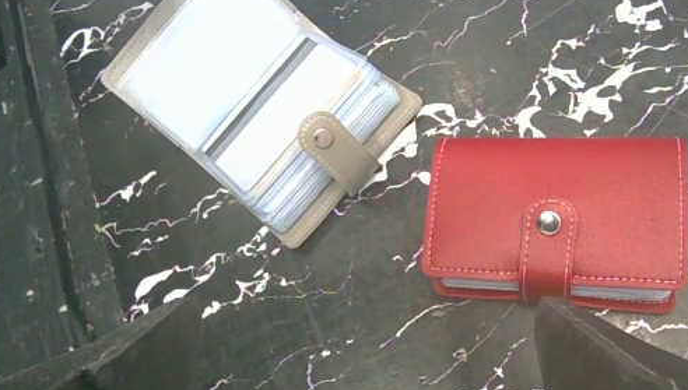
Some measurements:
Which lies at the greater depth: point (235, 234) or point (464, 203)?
Point (235, 234) lies farther out.
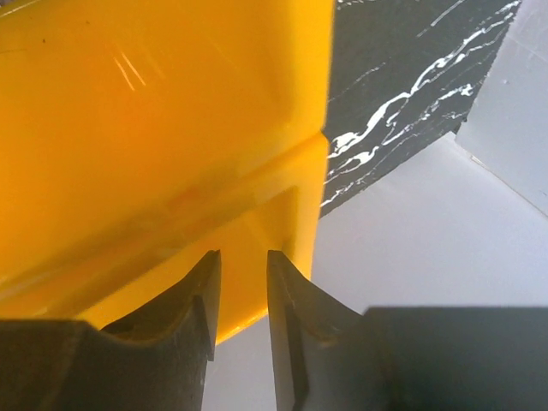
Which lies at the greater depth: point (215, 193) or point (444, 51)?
Point (444, 51) lies farther out.
